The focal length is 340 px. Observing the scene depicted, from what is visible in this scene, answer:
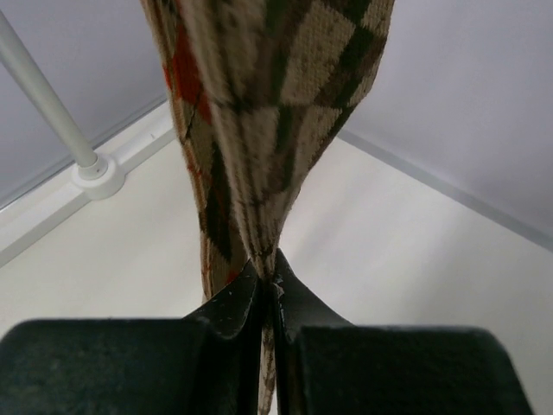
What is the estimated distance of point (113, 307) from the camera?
0.354m

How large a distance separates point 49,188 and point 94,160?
0.089 m

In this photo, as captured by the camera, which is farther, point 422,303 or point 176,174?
point 176,174

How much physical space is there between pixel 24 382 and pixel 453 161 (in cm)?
47.7

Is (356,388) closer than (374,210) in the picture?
Yes

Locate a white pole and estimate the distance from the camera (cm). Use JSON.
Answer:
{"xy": [91, 169], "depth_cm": 41.2}

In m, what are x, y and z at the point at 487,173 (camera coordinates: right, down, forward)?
(0.257, -0.045, 0.409)

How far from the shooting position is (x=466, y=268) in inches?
14.66

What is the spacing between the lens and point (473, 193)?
1.418 ft

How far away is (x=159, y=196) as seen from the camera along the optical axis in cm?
43.3

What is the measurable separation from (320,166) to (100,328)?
0.437 m

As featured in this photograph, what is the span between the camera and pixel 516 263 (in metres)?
0.375

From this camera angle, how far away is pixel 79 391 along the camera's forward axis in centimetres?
3.0

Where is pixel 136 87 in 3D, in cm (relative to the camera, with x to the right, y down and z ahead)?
(-23.7, -20.7, 56.7)

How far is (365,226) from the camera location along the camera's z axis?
1.326ft

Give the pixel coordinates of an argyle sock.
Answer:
[269,104]

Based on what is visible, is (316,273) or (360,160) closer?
(316,273)

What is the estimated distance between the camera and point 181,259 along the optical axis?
38.3cm

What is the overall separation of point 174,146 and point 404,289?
1.159ft

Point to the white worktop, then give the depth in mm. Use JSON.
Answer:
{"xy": [389, 234], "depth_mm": 398}
